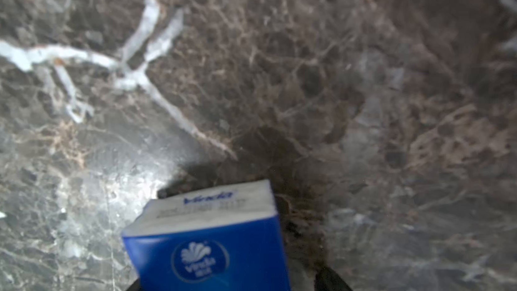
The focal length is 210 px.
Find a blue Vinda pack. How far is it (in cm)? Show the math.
Position in the image: (214, 265)
Edge pixels: (141, 282), (285, 257)
Span in pixels = sqrt((285 - 141)**2 + (282 - 257)**2) = 146 px
True span ~ 4.9 cm
Distance from the camera = focal length * true span / span in pixels = 210 * 4.9 / 146 = 7.0 cm
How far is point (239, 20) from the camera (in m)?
0.069
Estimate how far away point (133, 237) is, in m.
0.068
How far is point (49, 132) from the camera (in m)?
0.089
